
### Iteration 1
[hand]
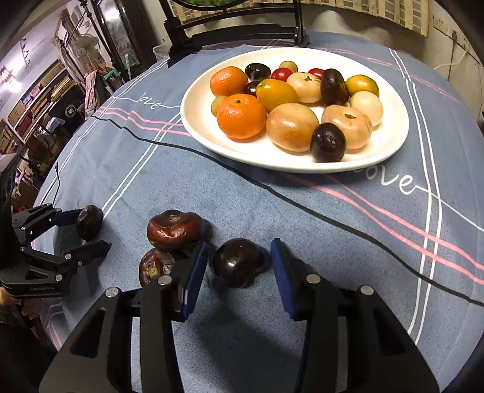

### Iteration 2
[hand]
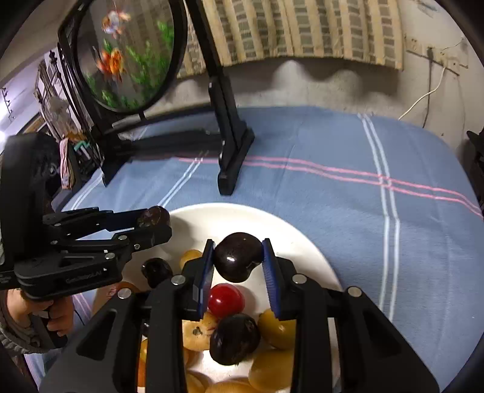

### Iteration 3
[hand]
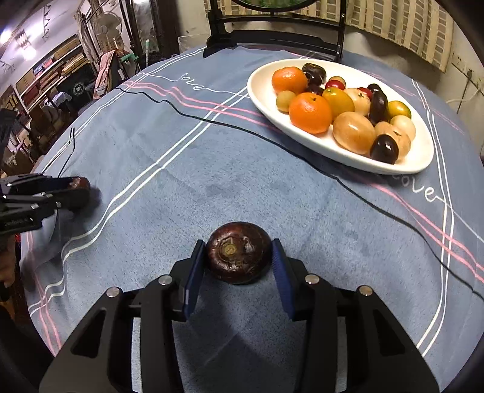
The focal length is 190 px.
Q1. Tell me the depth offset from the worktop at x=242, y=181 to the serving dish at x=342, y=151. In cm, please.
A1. -3.9 cm

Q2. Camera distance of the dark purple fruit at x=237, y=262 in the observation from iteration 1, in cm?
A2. 10.4 cm

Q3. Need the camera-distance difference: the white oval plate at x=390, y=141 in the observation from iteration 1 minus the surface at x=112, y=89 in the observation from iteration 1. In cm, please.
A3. -139.6 cm

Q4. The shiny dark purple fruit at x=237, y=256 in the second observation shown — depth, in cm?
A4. 10.7 cm

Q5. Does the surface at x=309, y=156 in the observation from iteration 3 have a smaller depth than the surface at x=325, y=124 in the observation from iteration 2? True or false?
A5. true

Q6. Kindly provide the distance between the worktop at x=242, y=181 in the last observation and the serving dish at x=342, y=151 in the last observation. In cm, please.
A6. 8.6 cm

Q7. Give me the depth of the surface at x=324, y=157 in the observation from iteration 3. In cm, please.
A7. 16.1 cm

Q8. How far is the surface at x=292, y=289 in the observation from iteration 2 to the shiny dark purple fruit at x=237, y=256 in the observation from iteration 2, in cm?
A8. 4.2 cm

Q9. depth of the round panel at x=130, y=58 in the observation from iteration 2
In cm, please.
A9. 19.8 cm

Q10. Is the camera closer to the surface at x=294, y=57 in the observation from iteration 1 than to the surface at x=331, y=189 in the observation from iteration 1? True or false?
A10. false

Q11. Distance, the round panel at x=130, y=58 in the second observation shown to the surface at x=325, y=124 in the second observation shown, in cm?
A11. 36.3 cm

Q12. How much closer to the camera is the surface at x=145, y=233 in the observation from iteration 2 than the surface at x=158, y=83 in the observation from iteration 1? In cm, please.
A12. 18.8 cm

